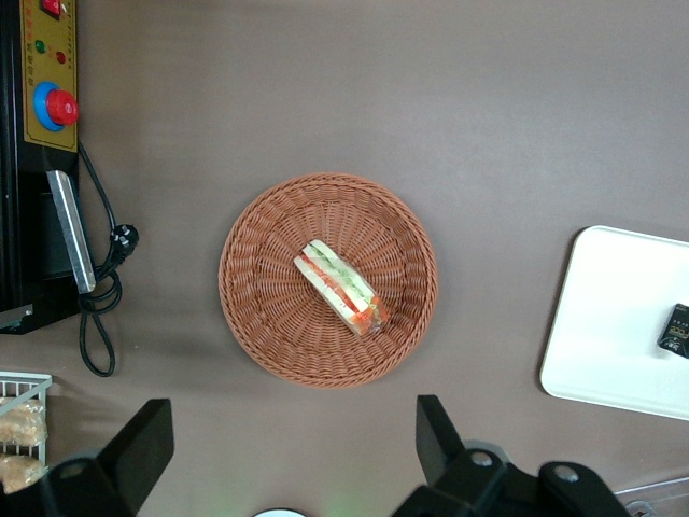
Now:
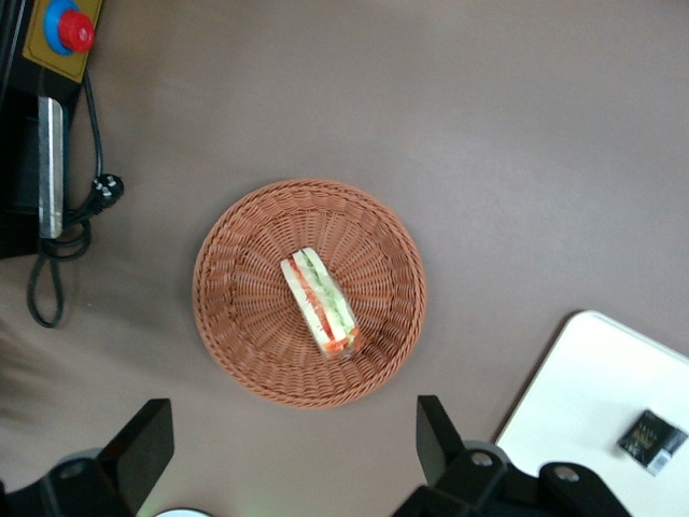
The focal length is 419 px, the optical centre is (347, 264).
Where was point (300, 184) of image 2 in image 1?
[291, 184]
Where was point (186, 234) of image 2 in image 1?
[203, 259]
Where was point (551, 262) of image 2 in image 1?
[543, 190]
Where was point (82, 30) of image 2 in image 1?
[67, 105]
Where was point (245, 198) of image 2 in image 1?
[246, 210]
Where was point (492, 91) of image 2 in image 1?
[442, 49]
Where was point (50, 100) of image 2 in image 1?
[56, 172]
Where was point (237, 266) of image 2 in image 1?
[256, 275]
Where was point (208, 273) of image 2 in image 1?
[231, 287]
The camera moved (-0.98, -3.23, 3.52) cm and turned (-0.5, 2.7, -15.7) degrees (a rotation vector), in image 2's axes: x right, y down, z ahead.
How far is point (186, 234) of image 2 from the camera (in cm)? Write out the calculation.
Same point in image 1: (203, 259)
Lens distortion: small
With the camera's turn undone = (203, 259) rotated by (0.5, -2.7, 15.7) degrees = (188, 213)
Shift in y = 213 - 234 = -21 px
Pixels from centre = 213 - 264 = -51 px
Depth = (focal length * move down - pixels from centre * move ahead) / shift = (419 * (-3.23) - (-51) * 3.52) / (-21) = (-1353.37 - (-179.52)) / (-21) = -1173.85 / (-21) = 55.9 cm
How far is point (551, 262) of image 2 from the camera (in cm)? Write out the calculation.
Same point in image 1: (543, 190)
Lens distortion: small
With the camera's turn undone = (543, 190) rotated by (0.5, -2.7, 15.7) degrees = (533, 240)
Shift in y = 240 - 262 = -22 px
Pixels from centre = 240 - 264 = -24 px
Depth = (focal length * move down - pixels from centre * move ahead) / shift = (419 * (-3.23) - (-24) * 3.52) / (-22) = (-1353.37 - (-84.48)) / (-22) = -1268.89 / (-22) = 57.7 cm
